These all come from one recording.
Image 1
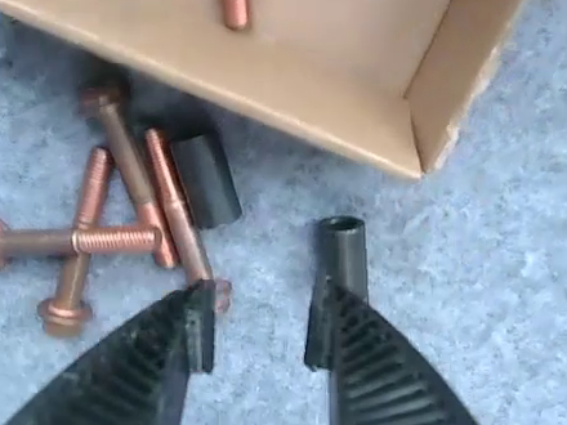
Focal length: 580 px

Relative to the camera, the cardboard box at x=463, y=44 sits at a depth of 173 mm.
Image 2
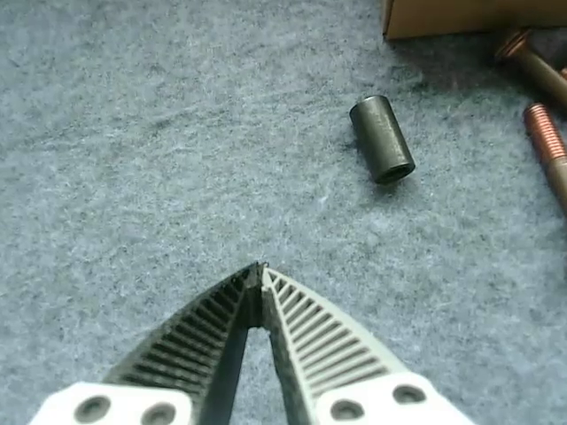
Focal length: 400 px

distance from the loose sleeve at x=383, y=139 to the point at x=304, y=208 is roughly 44 mm
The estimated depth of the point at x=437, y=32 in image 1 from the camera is 196 mm.
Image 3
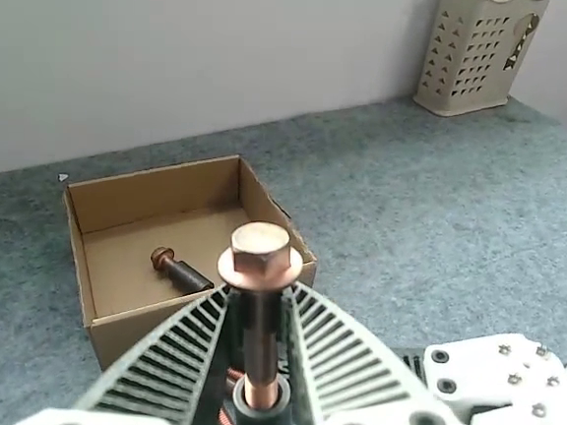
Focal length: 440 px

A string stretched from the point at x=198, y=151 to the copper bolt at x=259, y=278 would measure 412 mm.
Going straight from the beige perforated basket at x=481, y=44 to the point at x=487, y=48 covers 15 mm.
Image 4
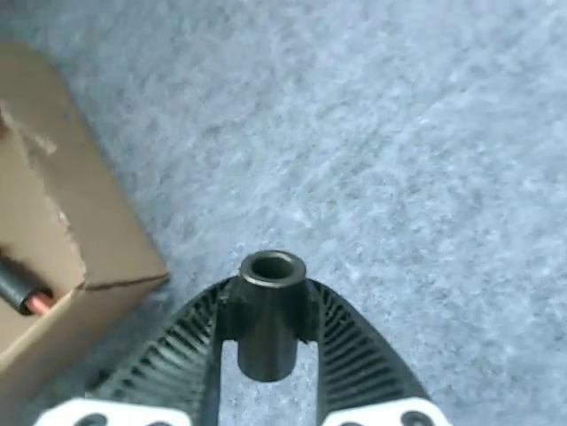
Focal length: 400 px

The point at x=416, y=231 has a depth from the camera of 157 mm.
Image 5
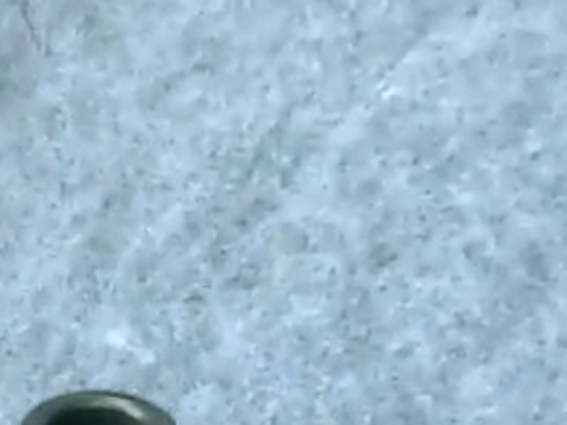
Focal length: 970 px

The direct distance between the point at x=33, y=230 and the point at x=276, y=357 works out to 53 mm.
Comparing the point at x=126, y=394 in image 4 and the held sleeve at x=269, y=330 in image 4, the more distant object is the held sleeve at x=269, y=330 in image 4.
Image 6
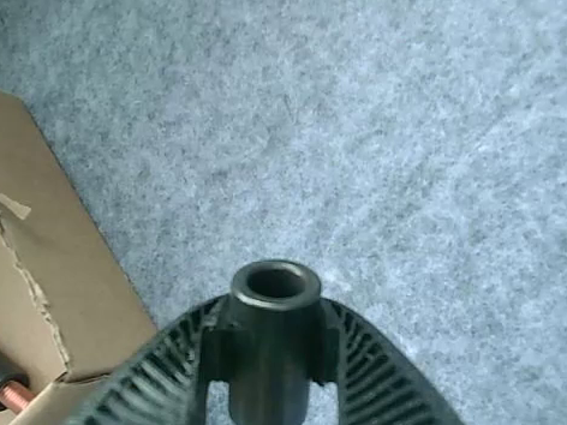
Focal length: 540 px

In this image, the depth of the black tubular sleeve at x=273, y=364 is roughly 111 mm.
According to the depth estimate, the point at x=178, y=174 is 215 mm from the camera.
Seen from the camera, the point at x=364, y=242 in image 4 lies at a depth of 163 mm.
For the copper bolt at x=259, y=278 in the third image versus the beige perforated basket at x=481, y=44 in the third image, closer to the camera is the copper bolt.
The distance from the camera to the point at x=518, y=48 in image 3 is 629 mm.
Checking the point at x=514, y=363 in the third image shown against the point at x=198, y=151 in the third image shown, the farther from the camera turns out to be the point at x=198, y=151 in the third image shown.
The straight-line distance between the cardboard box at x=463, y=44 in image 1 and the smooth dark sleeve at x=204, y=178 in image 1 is 93 mm.
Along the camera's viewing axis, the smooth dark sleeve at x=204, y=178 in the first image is 199 mm out.
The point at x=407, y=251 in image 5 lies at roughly 163 mm from the camera.
